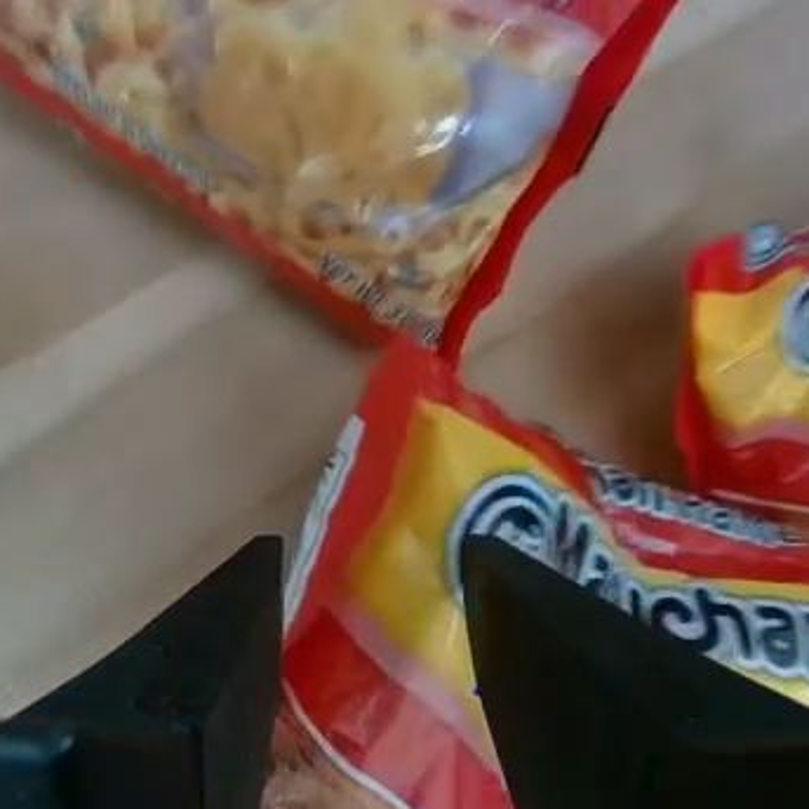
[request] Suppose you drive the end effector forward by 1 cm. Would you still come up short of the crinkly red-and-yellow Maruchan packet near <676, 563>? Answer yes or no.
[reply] yes
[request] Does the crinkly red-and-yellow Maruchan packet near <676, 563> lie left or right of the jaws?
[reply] right
